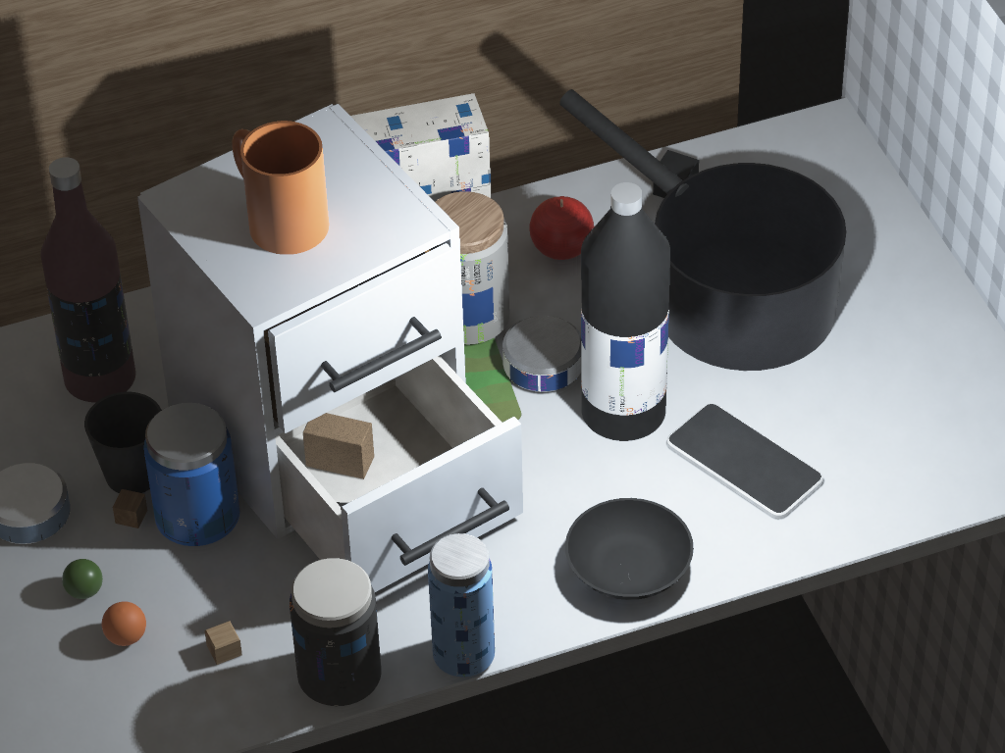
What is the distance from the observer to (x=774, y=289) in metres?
3.288

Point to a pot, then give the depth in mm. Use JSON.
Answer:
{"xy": [741, 254], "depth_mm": 3325}

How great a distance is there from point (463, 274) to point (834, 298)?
1.290 feet

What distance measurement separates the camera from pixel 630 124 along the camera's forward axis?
12.757 feet

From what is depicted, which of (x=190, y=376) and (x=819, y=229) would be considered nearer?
(x=190, y=376)

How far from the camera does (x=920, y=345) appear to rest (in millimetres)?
3233

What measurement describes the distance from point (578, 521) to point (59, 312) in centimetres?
57.2

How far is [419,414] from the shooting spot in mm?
3160

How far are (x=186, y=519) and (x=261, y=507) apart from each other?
81 mm

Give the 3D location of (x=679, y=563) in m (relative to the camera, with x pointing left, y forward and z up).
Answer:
(-0.175, 3.015, -0.184)

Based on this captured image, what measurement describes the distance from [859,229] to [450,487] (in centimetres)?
64.5

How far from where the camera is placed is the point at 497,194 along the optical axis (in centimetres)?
340.3

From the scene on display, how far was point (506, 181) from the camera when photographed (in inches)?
152.82

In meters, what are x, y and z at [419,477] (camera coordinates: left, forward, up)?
(0.079, 2.927, -0.097)

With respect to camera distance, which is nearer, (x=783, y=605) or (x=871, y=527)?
(x=871, y=527)

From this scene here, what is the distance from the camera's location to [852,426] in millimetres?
3157

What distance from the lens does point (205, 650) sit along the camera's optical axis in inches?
117.11

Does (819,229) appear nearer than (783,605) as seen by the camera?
Yes
